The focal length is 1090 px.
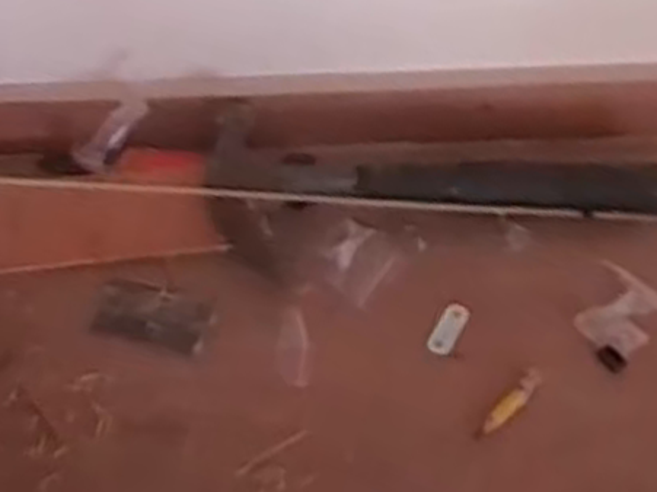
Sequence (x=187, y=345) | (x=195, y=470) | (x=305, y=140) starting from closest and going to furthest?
(x=195, y=470) → (x=187, y=345) → (x=305, y=140)

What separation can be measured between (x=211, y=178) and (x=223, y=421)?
0.169m

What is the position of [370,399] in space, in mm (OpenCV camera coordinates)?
(22, 82, 593)

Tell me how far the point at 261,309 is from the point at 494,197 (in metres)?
0.173

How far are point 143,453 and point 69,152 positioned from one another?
0.262 meters

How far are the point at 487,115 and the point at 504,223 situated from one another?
0.274 ft

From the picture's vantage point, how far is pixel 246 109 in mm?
710

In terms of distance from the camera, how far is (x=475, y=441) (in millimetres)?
579

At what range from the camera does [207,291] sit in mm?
642

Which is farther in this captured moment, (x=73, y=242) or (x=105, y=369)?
(x=73, y=242)

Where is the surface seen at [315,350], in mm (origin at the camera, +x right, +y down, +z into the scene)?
(-8, 58, 612)

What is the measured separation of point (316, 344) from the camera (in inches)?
24.20

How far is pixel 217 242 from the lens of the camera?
669 mm

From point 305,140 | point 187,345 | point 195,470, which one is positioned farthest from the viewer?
point 305,140

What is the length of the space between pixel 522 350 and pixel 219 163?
0.697 ft

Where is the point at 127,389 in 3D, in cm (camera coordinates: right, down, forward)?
(-11.0, 7.9, 59.3)

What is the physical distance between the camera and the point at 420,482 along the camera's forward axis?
0.560 meters

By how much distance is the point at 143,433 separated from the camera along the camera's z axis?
573 millimetres

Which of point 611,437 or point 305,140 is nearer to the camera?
point 611,437

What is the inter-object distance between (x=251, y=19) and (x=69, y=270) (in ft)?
0.664

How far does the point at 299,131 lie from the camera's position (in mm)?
719

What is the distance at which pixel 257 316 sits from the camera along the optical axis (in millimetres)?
626
